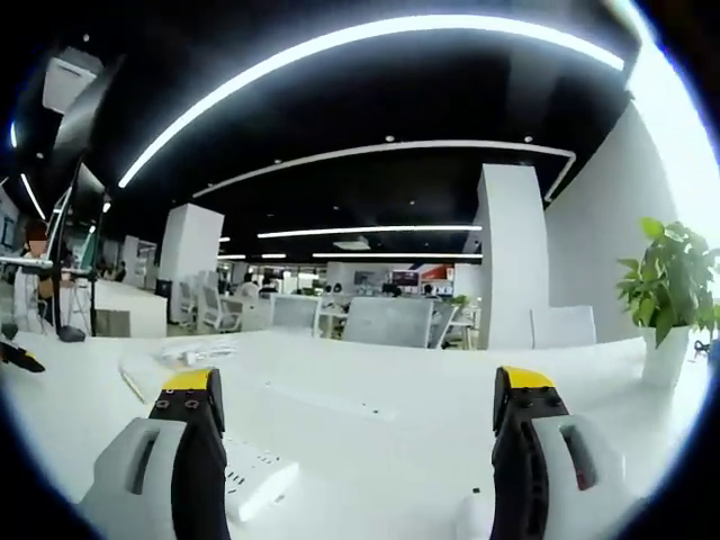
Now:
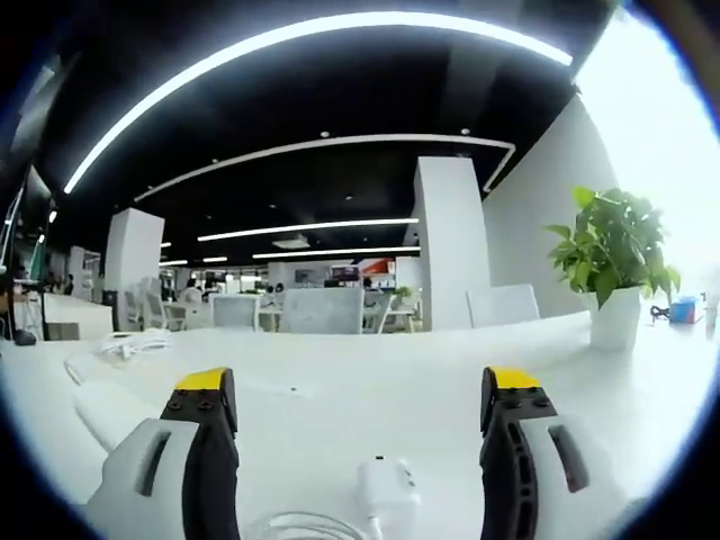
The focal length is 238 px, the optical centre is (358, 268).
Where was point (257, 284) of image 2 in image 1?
[314, 282]
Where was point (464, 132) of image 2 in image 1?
[526, 139]
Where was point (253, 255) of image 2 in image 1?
[313, 254]
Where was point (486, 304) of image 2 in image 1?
[547, 324]
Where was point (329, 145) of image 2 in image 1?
[392, 150]
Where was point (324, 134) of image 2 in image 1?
[389, 138]
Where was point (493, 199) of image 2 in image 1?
[554, 209]
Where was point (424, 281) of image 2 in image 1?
[484, 292]
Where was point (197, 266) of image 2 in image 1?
[255, 261]
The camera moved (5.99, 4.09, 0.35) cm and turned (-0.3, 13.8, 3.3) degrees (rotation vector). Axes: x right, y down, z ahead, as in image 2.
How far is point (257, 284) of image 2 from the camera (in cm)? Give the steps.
Same point in image 1: (314, 282)
Lens distortion: too large to triangulate
Depth by eye: about 438.2 cm
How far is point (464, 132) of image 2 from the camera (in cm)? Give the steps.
Same point in image 1: (526, 139)
Lens distortion: too large to triangulate
Depth by eye: about 206.4 cm
